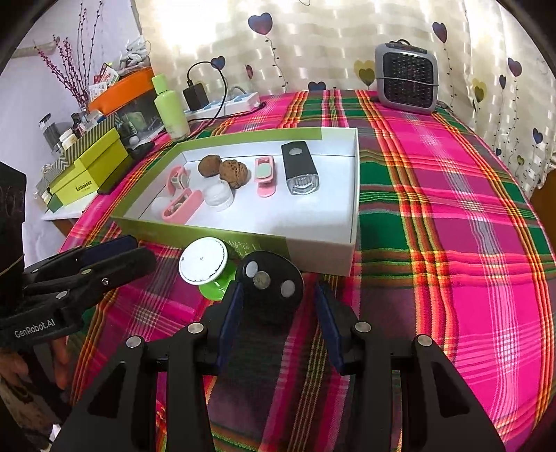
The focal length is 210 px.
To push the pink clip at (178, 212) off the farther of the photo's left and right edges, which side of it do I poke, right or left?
left
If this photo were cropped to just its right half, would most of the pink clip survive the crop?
no
